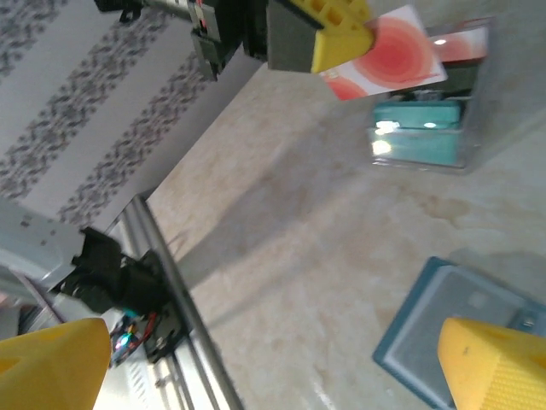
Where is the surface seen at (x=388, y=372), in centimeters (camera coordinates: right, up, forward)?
(9.3, -13.3, 26.9)

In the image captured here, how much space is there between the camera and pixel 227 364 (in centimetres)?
37.4

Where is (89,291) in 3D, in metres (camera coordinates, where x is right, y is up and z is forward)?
(-0.225, -0.102, 0.407)

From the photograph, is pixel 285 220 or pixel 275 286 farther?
pixel 285 220

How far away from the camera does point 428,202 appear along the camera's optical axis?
12.82 inches

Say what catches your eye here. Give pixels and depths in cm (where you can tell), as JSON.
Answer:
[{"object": "credit card", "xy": [389, 55], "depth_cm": 21.0}, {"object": "teal card", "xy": [415, 141], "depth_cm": 33.6}, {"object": "clear plastic box", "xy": [467, 111]}]

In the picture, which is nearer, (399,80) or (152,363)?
(399,80)

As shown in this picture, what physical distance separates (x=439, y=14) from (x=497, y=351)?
1.671 feet

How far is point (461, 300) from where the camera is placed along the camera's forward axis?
0.26 meters

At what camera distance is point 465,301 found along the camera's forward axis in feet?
0.84

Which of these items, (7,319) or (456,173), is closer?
(456,173)

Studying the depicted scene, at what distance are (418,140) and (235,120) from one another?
1.284 feet

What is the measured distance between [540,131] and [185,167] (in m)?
0.56

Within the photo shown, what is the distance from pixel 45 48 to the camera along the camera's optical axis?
22.34 inches

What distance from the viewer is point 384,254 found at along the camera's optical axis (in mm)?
327

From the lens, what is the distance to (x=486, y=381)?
0.07 meters

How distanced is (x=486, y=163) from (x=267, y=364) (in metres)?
0.29

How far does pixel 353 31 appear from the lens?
0.640 feet
